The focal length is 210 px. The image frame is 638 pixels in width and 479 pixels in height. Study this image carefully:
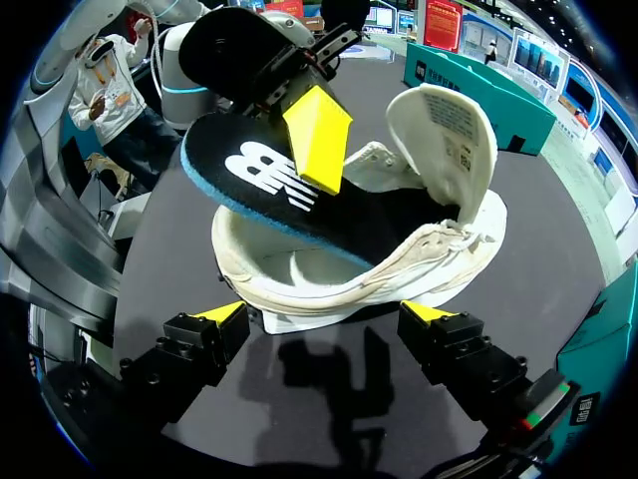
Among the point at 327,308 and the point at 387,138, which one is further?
the point at 387,138

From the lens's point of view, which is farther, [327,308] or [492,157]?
[327,308]

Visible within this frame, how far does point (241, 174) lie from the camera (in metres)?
0.067

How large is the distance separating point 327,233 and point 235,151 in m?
0.048

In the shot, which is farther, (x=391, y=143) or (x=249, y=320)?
(x=391, y=143)

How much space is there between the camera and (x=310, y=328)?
17.5 cm

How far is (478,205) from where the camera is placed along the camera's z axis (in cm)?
9.5

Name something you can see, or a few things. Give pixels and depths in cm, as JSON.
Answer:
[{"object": "shoe", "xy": [398, 259], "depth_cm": 10.5}]

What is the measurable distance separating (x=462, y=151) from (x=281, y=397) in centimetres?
22.9

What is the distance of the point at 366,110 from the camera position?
1.273ft

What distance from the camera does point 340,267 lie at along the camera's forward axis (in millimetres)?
149

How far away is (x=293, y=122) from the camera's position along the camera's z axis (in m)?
0.078

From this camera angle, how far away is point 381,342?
16.7cm

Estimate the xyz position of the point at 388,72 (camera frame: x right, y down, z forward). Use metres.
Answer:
(0.229, -0.552, 0.569)

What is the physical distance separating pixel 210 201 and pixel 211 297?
143 mm

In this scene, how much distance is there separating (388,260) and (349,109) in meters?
0.392

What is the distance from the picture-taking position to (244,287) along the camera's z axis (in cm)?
11.1

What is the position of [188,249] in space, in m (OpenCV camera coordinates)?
(-0.172, 0.027, 0.231)
